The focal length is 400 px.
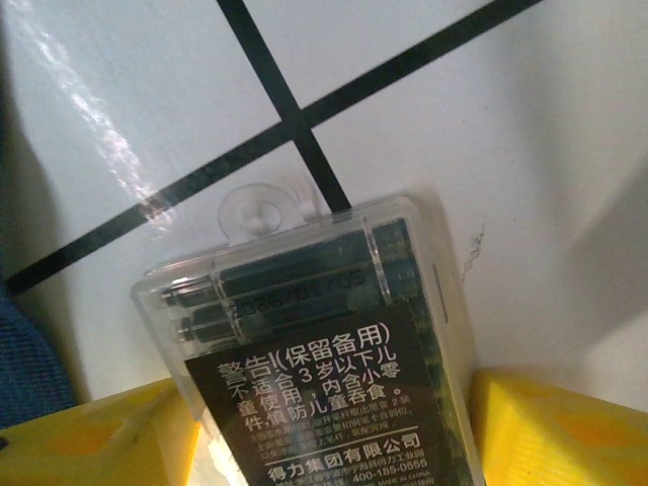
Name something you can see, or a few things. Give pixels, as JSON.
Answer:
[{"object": "clear plastic case", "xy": [304, 334]}]

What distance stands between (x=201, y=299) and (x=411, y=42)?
0.06 metres

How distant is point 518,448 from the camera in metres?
0.07

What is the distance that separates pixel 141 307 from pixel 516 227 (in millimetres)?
75

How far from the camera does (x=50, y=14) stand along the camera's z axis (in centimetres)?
6.8

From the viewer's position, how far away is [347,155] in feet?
0.24

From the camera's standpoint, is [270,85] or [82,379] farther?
[82,379]

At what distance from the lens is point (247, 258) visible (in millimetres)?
73

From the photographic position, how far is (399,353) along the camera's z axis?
0.251 feet

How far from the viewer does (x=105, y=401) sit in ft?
0.25

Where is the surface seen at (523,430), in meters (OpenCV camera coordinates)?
(0.034, 0.031, 0.067)

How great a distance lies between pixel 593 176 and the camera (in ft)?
0.25

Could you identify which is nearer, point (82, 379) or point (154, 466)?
point (154, 466)

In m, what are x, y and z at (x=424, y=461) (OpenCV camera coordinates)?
(0.022, 0.046, 0.084)

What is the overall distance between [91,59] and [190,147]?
2.2 cm

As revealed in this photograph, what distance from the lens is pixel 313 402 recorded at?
80 mm

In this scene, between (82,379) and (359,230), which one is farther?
(82,379)

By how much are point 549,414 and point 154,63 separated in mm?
92
